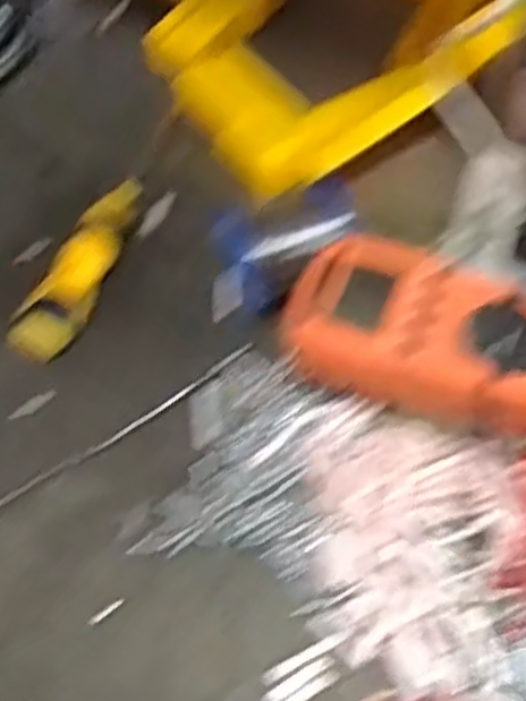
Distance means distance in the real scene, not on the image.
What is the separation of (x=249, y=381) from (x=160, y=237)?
0.382 feet

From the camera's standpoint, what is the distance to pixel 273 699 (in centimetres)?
35.6

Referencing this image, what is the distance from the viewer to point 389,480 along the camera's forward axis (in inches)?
15.50

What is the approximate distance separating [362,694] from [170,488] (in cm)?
13.1

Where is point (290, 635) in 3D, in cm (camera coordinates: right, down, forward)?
(1.3, 12.6, 36.9)

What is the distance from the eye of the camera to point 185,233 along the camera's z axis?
19.68 inches

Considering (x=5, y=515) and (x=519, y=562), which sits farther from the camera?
(x=5, y=515)

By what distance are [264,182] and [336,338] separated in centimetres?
16.7

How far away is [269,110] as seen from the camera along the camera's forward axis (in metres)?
0.533

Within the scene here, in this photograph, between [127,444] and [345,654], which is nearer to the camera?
[345,654]

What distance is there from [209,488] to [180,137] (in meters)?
0.253

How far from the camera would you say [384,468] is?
0.397 meters

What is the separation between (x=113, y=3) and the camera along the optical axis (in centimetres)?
62.8

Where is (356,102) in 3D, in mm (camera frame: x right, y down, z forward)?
(60, -160, 524)

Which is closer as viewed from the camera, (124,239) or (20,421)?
(20,421)

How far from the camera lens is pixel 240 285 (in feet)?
1.524

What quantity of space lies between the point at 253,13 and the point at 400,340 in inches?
13.13

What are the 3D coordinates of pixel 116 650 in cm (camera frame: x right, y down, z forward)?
(-6.4, 13.2, 37.2)

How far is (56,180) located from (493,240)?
0.275 m

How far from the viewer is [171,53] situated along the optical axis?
575 mm

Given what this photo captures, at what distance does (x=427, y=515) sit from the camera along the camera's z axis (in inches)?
15.23

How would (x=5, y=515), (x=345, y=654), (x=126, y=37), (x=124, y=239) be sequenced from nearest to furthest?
(x=345, y=654) < (x=5, y=515) < (x=124, y=239) < (x=126, y=37)

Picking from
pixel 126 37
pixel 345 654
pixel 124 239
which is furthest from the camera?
pixel 126 37
